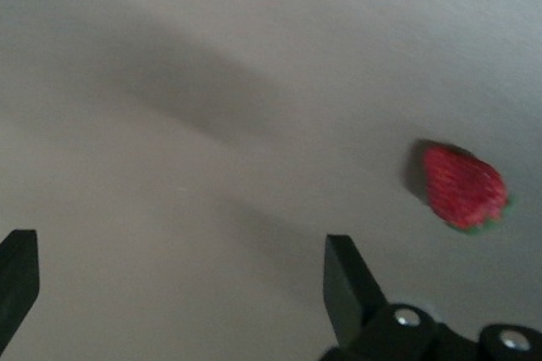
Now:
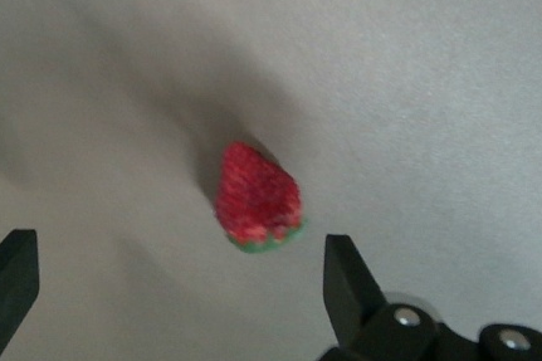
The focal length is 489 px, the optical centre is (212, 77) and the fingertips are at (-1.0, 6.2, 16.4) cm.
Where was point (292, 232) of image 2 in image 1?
[506, 209]
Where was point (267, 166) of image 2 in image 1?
[470, 164]
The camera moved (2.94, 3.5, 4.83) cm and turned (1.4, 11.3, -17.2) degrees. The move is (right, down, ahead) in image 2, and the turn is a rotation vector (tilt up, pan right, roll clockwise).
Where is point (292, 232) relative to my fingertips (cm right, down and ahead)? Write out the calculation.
In image 1: (506, 209)
Lens distortion: small
Corrected for the turn = (506, 209) rotated by (-1.4, -11.3, 17.2) degrees = (342, 272)
Parallax in x = 342 - 292 = 50 px
Pixels from centre = 342 - 212 = 130 px
Depth = (focal length * move right - pixels from centre * move ahead) / parallax = (489 * 2.94 - 130 * 4.83) / 50 = (1437.66 - 627.9) / 50 = 809.76 / 50 = 16.2 cm
Right of the camera = (x - centre x) * depth / focal length = (292 - 212) * 16.2 / 489 = 2.7 cm
Down from the camera = (y - centre y) * depth / focal length = (232 - 77) * 16.2 / 489 = 5.1 cm
Offset = (right, down, depth) - fingertips = (2.7, 5.1, 16.2) - (-1.0, 6.2, 16.4) = (3.7, -1.1, -0.2) cm
If I closed now, would that point be between the fingertips? maybe
